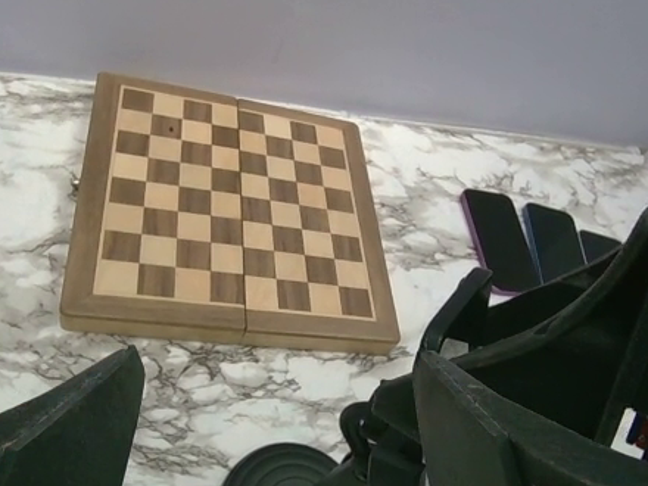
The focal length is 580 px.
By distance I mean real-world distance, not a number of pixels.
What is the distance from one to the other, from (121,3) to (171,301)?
1.002 ft

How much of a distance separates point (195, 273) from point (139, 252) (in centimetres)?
4.9

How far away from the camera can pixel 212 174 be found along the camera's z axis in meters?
0.559

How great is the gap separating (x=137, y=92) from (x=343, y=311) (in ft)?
1.013

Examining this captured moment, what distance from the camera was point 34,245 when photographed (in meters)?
0.475

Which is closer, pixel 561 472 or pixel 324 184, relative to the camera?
pixel 561 472

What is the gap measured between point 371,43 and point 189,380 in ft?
1.430

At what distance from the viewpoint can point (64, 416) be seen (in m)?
0.097

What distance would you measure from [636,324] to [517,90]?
0.698m

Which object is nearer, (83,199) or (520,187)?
(83,199)

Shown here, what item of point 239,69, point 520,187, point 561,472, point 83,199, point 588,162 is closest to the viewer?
point 561,472

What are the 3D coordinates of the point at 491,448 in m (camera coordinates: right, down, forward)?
(0.026, 0.032, 0.089)

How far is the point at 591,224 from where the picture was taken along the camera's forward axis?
0.778 m

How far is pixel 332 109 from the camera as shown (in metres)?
0.736

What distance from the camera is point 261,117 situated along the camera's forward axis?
635 millimetres

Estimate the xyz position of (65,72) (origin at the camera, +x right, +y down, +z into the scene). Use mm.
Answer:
(-270, -177, 606)

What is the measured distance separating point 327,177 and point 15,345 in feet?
1.114

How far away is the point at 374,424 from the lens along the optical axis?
24.4 centimetres

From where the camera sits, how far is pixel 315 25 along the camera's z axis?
639 millimetres

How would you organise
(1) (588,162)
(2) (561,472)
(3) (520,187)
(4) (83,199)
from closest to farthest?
(2) (561,472)
(4) (83,199)
(3) (520,187)
(1) (588,162)

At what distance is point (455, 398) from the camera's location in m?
0.109

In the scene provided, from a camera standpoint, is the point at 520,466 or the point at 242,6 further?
the point at 242,6

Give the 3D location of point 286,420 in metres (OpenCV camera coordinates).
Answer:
(-0.031, 0.144, 0.458)
